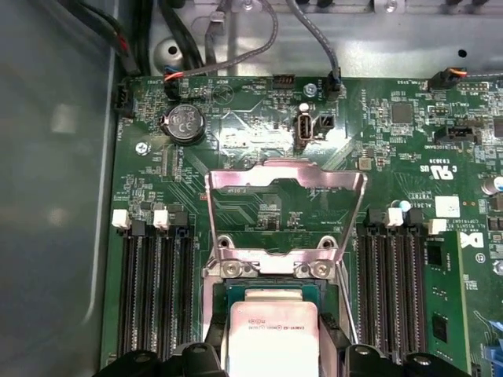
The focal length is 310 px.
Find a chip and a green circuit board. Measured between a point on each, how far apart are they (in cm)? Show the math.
Chip: at (401, 110), depth: about 17.7 cm
Green circuit board: at (378, 129), depth: about 17.6 cm
Offset in the image plane: about 1.8 cm
Depth offset = 17.7 - 17.6 = 0.1 cm
Total distance = sqrt(offset in the image plane^2 + depth offset^2) = sqrt(1.8^2 + 0.1^2) = 1.8 cm
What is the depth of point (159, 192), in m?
0.171
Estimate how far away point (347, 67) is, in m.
0.195
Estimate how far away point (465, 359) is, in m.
0.129
